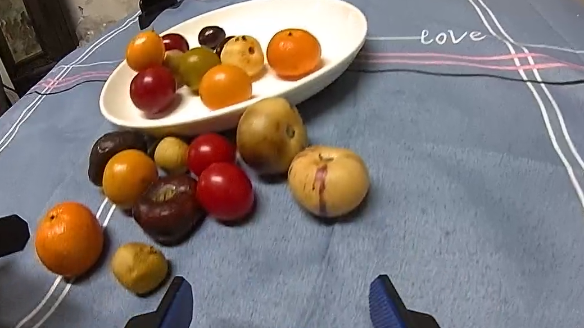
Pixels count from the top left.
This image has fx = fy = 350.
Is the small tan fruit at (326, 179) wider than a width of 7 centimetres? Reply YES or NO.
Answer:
NO
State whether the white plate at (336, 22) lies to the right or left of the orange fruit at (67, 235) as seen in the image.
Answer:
right
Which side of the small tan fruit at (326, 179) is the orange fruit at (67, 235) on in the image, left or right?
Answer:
left
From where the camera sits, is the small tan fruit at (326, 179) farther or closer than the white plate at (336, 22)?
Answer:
closer
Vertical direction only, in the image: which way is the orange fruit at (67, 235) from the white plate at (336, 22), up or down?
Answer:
down
